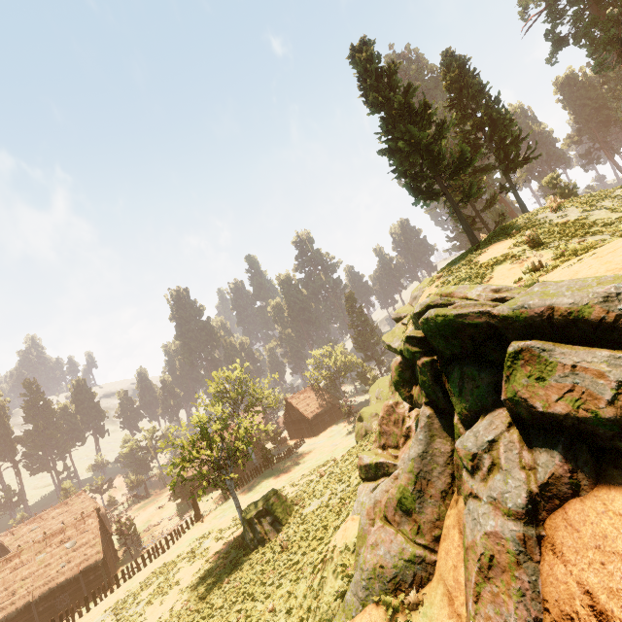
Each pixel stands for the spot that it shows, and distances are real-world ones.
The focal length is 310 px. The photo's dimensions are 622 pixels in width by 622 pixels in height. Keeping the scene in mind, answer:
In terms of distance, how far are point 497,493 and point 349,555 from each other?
8195 millimetres

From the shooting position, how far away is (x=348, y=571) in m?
9.52

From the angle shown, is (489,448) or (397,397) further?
(397,397)

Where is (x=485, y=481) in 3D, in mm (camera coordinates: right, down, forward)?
(2910, 2845, 5188)

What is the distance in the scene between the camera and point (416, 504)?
7227 millimetres

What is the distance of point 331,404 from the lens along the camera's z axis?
2350 inches

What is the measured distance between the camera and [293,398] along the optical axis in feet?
196

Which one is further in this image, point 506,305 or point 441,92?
point 441,92

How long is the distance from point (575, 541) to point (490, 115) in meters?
30.4

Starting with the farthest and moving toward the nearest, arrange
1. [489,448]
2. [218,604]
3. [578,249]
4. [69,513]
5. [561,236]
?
1. [69,513]
2. [218,604]
3. [561,236]
4. [578,249]
5. [489,448]

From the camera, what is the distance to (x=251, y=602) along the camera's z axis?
47.9 feet

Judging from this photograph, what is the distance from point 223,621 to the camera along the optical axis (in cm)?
1455

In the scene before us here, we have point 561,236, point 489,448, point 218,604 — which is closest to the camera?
point 489,448

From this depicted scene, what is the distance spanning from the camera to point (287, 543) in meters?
17.6

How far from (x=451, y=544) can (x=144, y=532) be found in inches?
2270

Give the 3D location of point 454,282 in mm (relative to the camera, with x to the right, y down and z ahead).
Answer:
(7036, -1407, 15266)

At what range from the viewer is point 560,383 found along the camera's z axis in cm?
430

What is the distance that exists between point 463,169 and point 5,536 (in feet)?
242

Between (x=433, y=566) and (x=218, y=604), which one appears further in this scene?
(x=218, y=604)

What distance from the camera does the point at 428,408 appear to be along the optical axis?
8.12m

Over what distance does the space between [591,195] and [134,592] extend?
44.2 metres

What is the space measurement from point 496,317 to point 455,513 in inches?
171

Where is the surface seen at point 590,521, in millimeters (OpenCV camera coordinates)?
(3552, 2675, 3953)
